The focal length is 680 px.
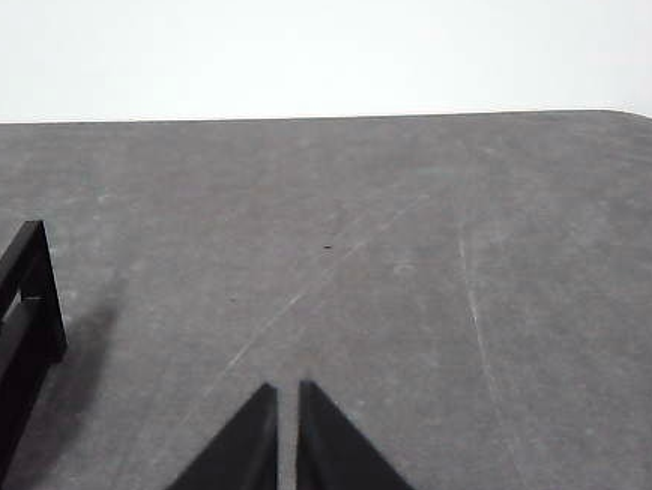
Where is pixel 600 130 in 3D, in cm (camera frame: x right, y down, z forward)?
(28.0, -11.8, 71.6)

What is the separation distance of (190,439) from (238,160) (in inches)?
13.99

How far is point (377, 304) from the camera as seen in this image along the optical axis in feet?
1.344

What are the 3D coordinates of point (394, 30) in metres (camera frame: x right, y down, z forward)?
(0.069, -0.217, 0.692)

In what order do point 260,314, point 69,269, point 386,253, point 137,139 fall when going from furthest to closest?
point 137,139
point 386,253
point 69,269
point 260,314

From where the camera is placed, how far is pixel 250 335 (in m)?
0.377

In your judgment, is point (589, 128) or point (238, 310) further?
point (589, 128)

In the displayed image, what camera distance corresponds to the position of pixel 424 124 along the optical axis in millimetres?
720

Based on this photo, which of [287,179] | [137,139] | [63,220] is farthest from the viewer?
[137,139]

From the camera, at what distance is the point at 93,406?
0.322 m

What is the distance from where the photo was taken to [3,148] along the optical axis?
629mm

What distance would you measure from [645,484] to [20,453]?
0.269 metres

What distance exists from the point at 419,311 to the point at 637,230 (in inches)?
8.04

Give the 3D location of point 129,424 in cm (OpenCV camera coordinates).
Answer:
(-9.2, 8.4, 31.3)

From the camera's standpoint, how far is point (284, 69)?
700 mm

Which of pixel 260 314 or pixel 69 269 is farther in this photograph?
pixel 69 269

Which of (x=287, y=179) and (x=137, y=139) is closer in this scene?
(x=287, y=179)

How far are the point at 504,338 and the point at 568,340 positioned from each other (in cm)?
3.5

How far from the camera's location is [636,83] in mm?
742

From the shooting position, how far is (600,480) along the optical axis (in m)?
0.296

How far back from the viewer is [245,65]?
0.693 m

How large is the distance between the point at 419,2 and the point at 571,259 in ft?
1.109

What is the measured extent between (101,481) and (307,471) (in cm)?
21.5
